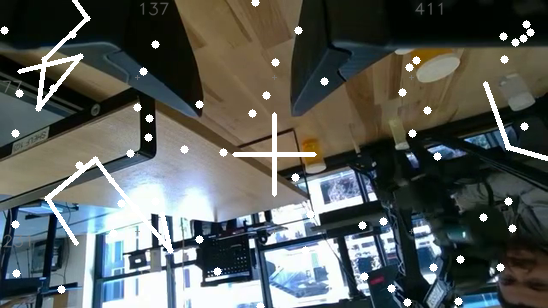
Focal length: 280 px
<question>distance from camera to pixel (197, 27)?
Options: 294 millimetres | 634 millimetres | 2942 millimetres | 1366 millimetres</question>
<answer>294 millimetres</answer>
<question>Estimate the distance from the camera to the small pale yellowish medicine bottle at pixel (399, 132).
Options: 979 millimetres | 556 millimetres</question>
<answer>556 millimetres</answer>
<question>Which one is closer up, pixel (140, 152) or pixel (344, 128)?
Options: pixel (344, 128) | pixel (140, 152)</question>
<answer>pixel (140, 152)</answer>
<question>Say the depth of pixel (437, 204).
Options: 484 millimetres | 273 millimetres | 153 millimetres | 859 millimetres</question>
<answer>484 millimetres</answer>
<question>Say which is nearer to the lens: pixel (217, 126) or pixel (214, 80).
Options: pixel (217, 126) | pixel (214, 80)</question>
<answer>pixel (214, 80)</answer>
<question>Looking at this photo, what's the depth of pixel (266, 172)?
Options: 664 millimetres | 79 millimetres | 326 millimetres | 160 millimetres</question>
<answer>326 millimetres</answer>
